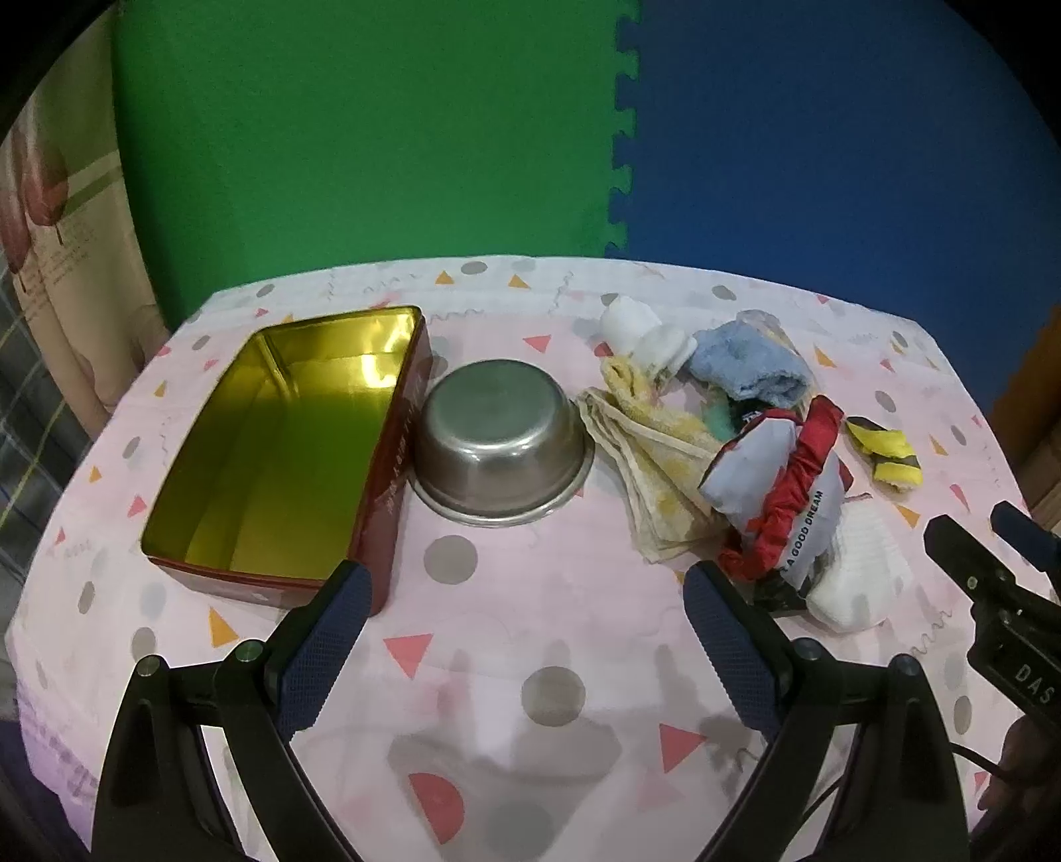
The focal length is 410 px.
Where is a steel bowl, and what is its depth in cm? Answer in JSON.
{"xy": [502, 450], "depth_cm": 23.1}
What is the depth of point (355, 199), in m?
0.418
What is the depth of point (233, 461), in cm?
27.5
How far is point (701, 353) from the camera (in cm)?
29.6
